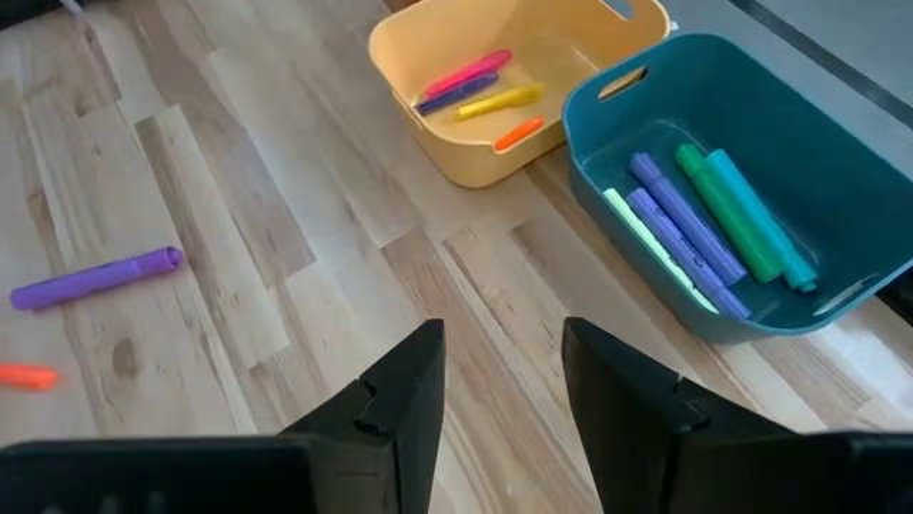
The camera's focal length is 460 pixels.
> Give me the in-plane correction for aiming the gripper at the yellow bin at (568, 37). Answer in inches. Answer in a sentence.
To aim the arm at the yellow bin at (568, 37), jog it 3.4 inches to the right and 3.8 inches up.
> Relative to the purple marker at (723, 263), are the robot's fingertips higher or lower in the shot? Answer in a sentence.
In the shot, the robot's fingertips appear lower than the purple marker at (723, 263).
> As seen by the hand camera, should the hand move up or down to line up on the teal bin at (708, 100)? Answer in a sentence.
In this camera frame, the fingers aim at the teal bin at (708, 100) once they move up.
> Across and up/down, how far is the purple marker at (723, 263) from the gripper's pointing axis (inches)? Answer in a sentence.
Move the gripper 6.7 inches to the right and 2.4 inches down.
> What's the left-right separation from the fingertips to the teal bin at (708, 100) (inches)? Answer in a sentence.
Laterally, the teal bin at (708, 100) lies away from the gripper tips by 7.1 inches to the right.
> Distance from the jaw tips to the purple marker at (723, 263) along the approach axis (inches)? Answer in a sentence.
To be level with the purple marker at (723, 263), the gripper must still advance 8.0 inches.
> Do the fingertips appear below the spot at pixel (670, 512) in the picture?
No.
